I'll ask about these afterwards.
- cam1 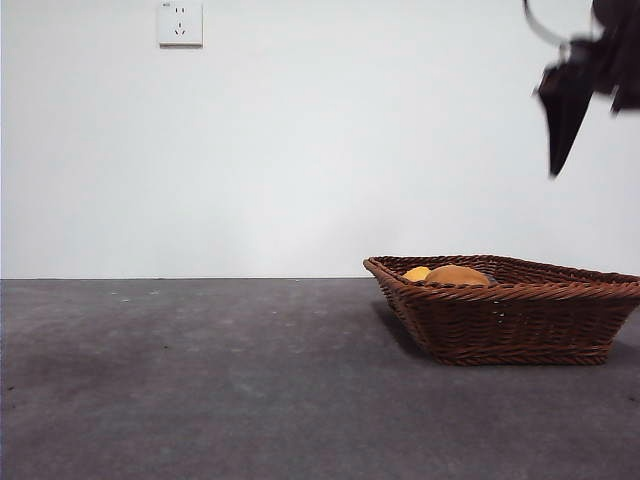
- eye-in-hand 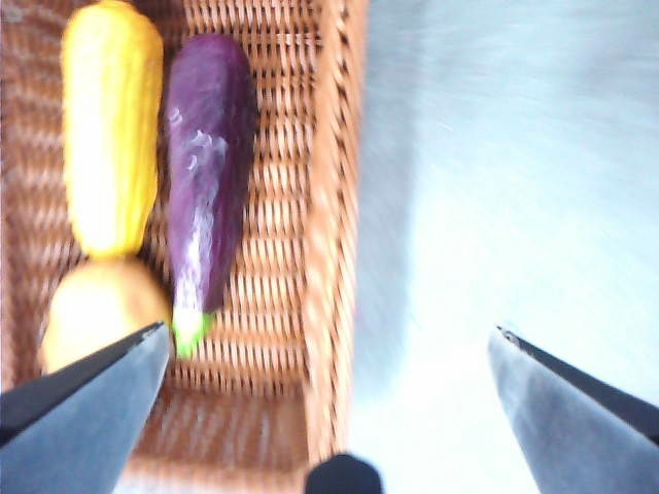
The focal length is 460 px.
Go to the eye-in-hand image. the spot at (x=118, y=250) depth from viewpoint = 24 cm
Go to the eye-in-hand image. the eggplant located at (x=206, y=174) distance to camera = 22 cm
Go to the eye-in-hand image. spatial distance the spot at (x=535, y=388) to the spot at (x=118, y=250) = 21 cm
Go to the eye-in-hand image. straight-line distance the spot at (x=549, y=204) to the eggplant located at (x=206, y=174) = 17 cm
